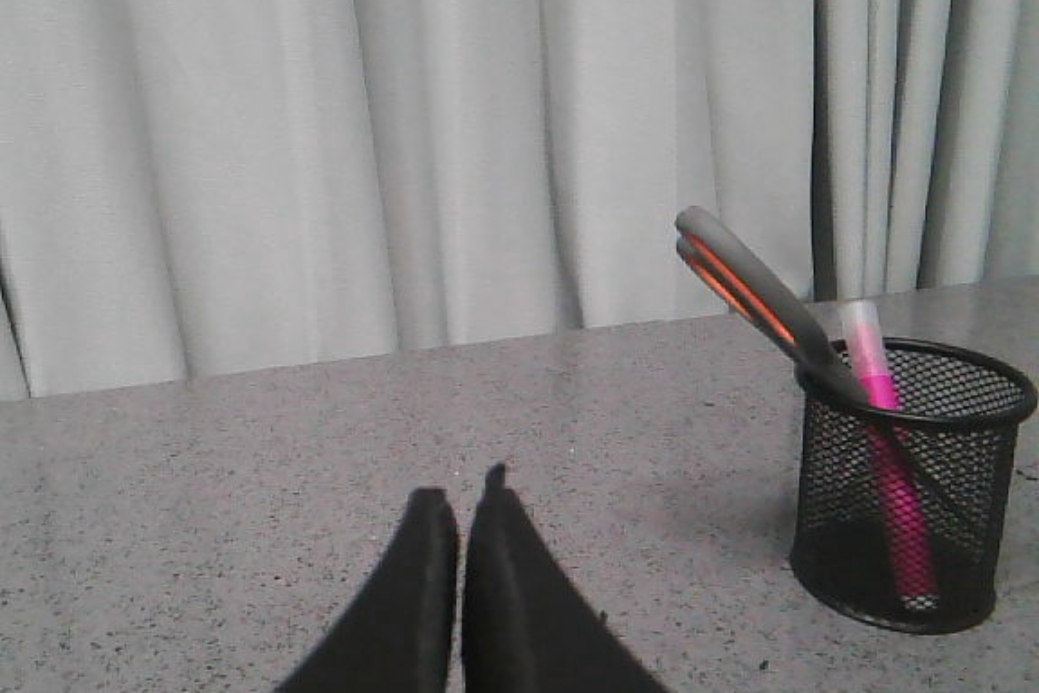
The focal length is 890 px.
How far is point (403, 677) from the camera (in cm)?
7.1
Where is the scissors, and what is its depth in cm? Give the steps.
Pixel: (733, 271)
Opposite edges: (756, 326), (789, 291)
Apparent span = √((789 - 756)² + (326 - 291)²) = 48 px
Physical span ≈ 1.9 cm
Depth = focal length · physical span / apparent span = 890 · 1.9 / 48 = 35.2 cm
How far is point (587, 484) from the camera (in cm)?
48.5
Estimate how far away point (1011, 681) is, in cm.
33.6
